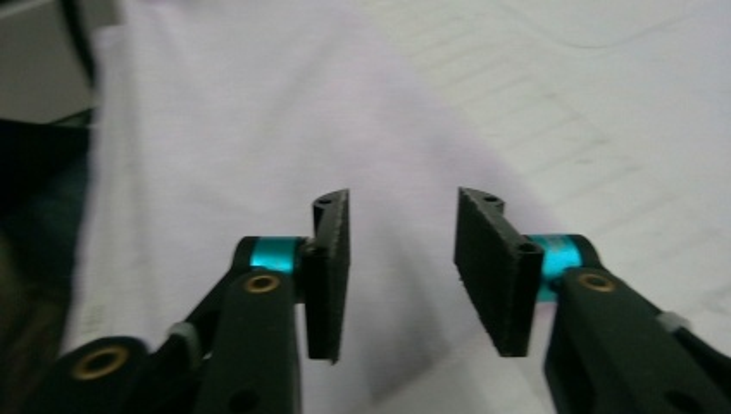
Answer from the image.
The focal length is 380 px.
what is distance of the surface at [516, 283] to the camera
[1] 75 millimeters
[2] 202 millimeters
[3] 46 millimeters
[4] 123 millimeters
[1] 75 millimeters
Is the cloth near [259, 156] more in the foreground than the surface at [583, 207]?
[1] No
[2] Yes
[1] No
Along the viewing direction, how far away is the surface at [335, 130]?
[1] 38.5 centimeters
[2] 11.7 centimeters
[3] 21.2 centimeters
[3] 21.2 centimeters
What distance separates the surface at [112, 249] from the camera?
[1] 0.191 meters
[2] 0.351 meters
[1] 0.191 meters
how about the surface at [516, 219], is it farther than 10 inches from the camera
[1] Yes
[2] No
[2] No
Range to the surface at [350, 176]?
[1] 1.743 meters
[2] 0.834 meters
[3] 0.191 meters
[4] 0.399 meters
[3] 0.191 meters
